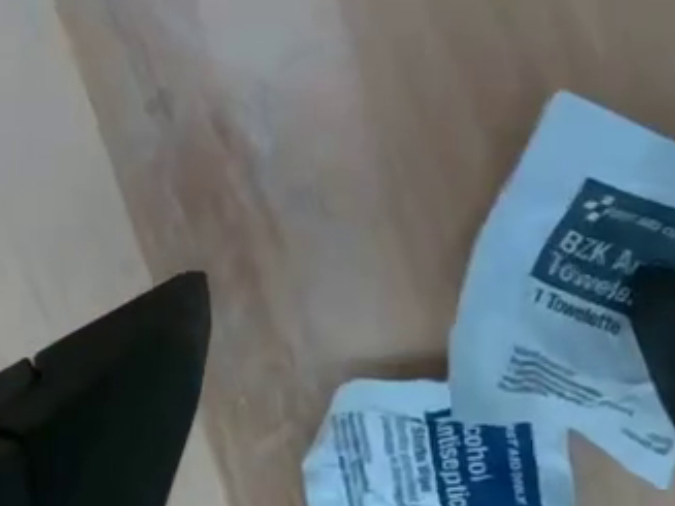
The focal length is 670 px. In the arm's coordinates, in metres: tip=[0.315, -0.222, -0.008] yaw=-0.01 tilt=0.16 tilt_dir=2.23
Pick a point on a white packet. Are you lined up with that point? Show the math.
White packet: at (418, 476)
Spot straight below the gripper: (418, 290)
Gap right in the picture ≈ 0.000 m
Gap up in the picture ≈ -0.032 m
Picture right, in the arm's axes = (cos(yaw), sin(yaw)) = (cos(-0.01), sin(-0.01)) = (1.000, -0.010)
Picture up, in the arm's axes = (-sin(yaw), cos(yaw)) = (0.010, 1.000)
Move = gap right · picture right + gap up · picture up = 0.000 · (1.000, -0.010) + (-0.032) · (0.010, 1.000) = (0.000, -0.032) m
Target = tip + move = (0.315, -0.222) + (0.000, -0.032) = (0.315, -0.254) m
Length of the move = √(0.000² + (-0.032)²) = 0.032 m
Lined up (within 0.02 m)? 0.032 ≥ 0.02, so no
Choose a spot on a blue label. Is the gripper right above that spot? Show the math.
Blue label: at (486, 467)
Spot straight below the gripper: (418, 290)
Gap right in the picture ≈ 0.012 m
Gap up in the picture ≈ -0.029 m
Picture right, in the arm's axes = (cos(yaw), sin(yaw)) = (cos(-0.01), sin(-0.01)) = (1.000, -0.010)
Picture up, in the arm's axes = (-sin(yaw), cos(yaw)) = (0.010, 1.000)
Move = gap right · picture right + gap up · picture up = 0.012 · (1.000, -0.010) + (-0.029) · (0.010, 1.000) = (0.012, -0.029) m
Target = tip + move = (0.315, -0.222) + (0.012, -0.029) = (0.327, -0.251) m
Length of the move = √(0.012² + (-0.029)²) = 0.031 m
Lined up (within 0.02 m)? 0.031 ≥ 0.02, so no
